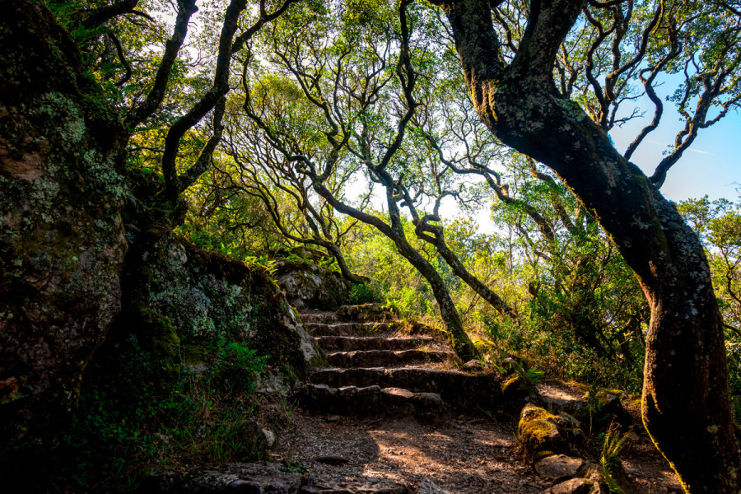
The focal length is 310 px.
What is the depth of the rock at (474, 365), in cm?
555.5
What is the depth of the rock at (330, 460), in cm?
315.9
